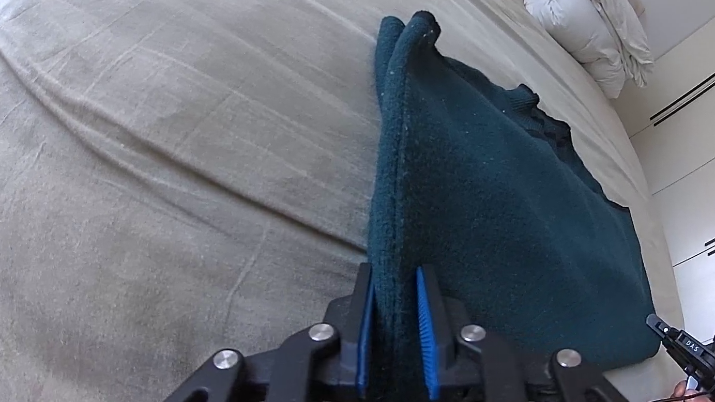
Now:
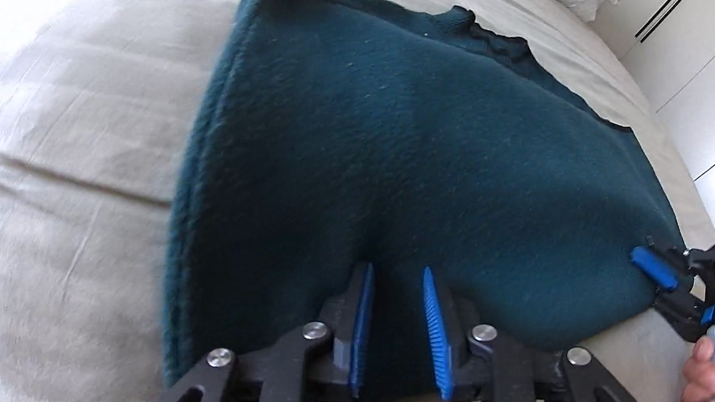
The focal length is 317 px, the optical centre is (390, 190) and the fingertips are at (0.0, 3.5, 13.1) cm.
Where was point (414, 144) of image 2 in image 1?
[512, 208]
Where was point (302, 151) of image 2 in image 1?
[448, 204]
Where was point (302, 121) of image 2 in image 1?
[448, 178]
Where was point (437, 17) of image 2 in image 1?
[509, 93]
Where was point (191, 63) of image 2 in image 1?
[339, 98]
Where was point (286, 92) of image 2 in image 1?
[437, 151]
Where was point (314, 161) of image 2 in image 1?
[455, 214]
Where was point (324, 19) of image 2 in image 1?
[445, 82]
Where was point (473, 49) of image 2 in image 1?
[532, 130]
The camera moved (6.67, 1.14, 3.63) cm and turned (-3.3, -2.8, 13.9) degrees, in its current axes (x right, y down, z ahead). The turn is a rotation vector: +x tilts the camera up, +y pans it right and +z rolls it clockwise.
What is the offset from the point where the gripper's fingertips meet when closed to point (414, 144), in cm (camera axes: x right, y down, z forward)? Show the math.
In image 1: (512, 208)
Lens distortion: small
With the camera's turn undone = (512, 208) rotated by (3.3, 2.8, -13.9) degrees = (529, 158)
Shift in x = 529 − 414 = 115 px
Pixels from centre = 529 − 390 = 139 px
Depth = (focal length × move right − pixels from centre × move ahead) / shift = (317 × 6.67 − 139 × 3.63) / 115 = (2114.39 − 504.57) / 115 = 1609.82 / 115 = 14.0 cm
Right of the camera = (x − centre x) × depth / focal length = (414 − 390) × 14.0 / 317 = 1.1 cm
Down from the camera = (y − centre y) × depth / focal length = (144 − 190) × 14.0 / 317 = -2.0 cm
Offset = (right, down, depth) − fingertips = (1.1, -2.0, 14.0) − (0.0, 3.5, 13.1) = (1.1, -5.5, 0.9) cm
Between the fingers? no
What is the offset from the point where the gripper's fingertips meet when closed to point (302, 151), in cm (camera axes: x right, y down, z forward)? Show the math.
In image 1: (448, 204)
Lens distortion: small
With the camera's turn undone = (448, 204) rotated by (3.3, 2.8, -13.9) degrees = (464, 170)
Shift in x = 464 − 302 = 162 px
Pixels from centre = 464 − 390 = 74 px
Depth = (focal length × move right − pixels from centre × move ahead) / shift = (317 × 6.67 − 74 × 3.63) / 162 = (2114.39 − 268.62) / 162 = 1845.77 / 162 = 11.4 cm
Right of the camera = (x − centre x) × depth / focal length = (302 − 390) × 11.4 / 317 = -3.2 cm
Down from the camera = (y − centre y) × depth / focal length = (151 − 190) × 11.4 / 317 = -1.4 cm
Offset = (right, down, depth) − fingertips = (-3.2, -1.4, 11.4) − (0.0, 3.5, 13.1) = (-3.2, -4.9, -1.7) cm
Between the fingers? no
